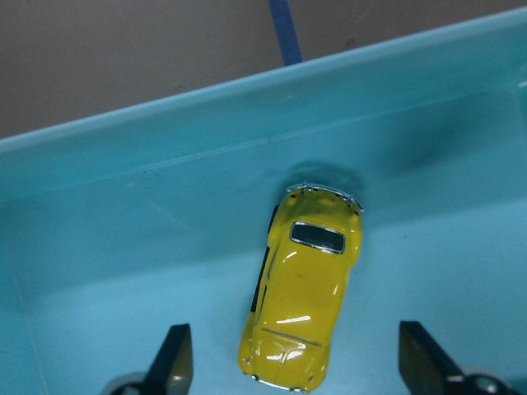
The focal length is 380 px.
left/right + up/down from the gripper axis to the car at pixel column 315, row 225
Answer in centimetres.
Go 1.2 cm to the right and 4.2 cm up.
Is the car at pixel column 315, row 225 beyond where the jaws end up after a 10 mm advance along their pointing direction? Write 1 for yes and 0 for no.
1
